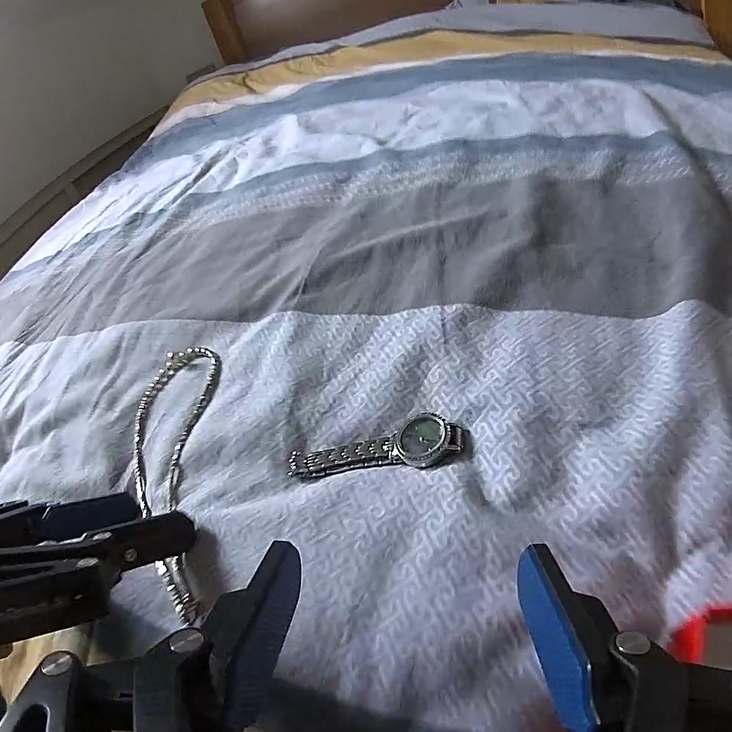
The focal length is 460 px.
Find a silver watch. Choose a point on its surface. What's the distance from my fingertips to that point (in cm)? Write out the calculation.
Where the fingertips would meet: pixel (412, 560), depth: about 12.9 cm
Silver watch: pixel (426, 438), depth: about 18.6 cm
Ahead = object depth - fingertip depth = 18.6 - 12.9 = 5.7 cm
Right of the fingertips: about 0.6 cm
Down from the fingertips: about -3.4 cm
Total distance = sqrt(ahead^2 + right^2 + down^2) = sqrt(5.7^2 + 0.6^2 + (-3.4)^2) = 6.7 cm
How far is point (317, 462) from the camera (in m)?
0.19
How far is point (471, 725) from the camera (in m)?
0.12
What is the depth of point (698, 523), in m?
0.13
